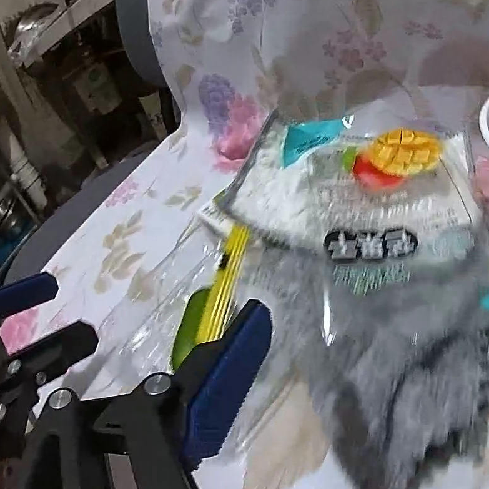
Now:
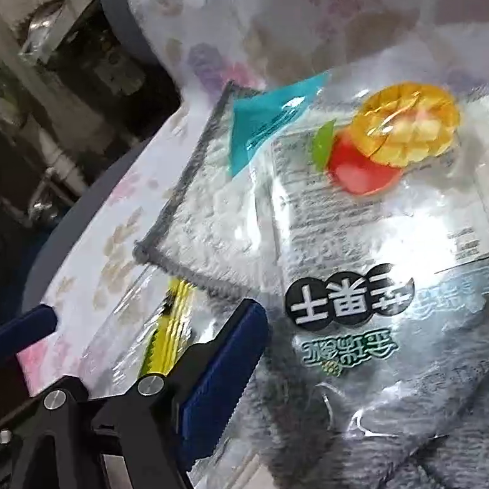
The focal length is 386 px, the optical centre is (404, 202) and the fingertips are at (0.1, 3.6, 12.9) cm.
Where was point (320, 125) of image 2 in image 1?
[346, 148]
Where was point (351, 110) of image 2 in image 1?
[367, 141]
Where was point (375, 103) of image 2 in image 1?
[384, 139]
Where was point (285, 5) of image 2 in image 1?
[303, 53]
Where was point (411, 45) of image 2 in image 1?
[398, 97]
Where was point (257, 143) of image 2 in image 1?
[300, 152]
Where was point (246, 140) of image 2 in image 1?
[292, 150]
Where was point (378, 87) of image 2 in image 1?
[385, 129]
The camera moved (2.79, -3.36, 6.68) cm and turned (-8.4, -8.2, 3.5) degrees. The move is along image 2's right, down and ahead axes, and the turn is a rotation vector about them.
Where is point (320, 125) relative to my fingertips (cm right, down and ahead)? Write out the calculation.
Match in image 1: (346, 148)
Lens distortion: small
Corrected for the turn = (346, 148) rotated by (8.4, 8.2, -3.5) degrees = (396, 92)
Parallax in x = 396 - 320 = 76 px
Pixels from centre = 396 - 404 = -8 px
Depth = (focal length * move right - pixels from centre * move ahead) / parallax = (386 * 2.79 - (-8) * 6.68) / 76 = (1076.94 - (-53.44)) / 76 = 1130.38 / 76 = 14.9 cm
Right of the camera = (x - centre x) * depth / focal length = (320 - 404) * 14.9 / 386 = -3.2 cm
Down from the camera = (y - centre y) * depth / focal length = (125 - 202) * 14.9 / 386 = -3.0 cm
Offset = (right, down, depth) - fingertips = (-3.2, -3.0, 14.9) - (0.1, 3.6, 12.9) = (-3.3, -6.6, 2.0) cm
Between the fingers? no
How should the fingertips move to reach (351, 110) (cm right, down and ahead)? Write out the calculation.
Match in image 1: (367, 141)
Lens distortion: small
Corrected for the turn = (367, 141) rotated by (8.4, 8.2, -3.5) degrees = (417, 82)
Parallax in x = 417 - 351 = 66 px
Pixels from centre = 417 - 404 = 13 px
Depth = (focal length * move right - pixels from centre * move ahead) / parallax = (386 * 2.79 - 13 * 6.68) / 66 = (1076.94 - 86.84) / 66 = 990.1 / 66 = 15.0 cm
Right of the camera = (x - centre x) * depth / focal length = (351 - 404) * 15.0 / 386 = -2.1 cm
Down from the camera = (y - centre y) * depth / focal length = (110 - 202) * 15.0 / 386 = -3.6 cm
Offset = (right, down, depth) - fingertips = (-2.1, -3.6, 15.0) - (0.1, 3.6, 12.9) = (-2.2, -7.2, 2.1) cm
Between the fingers? no
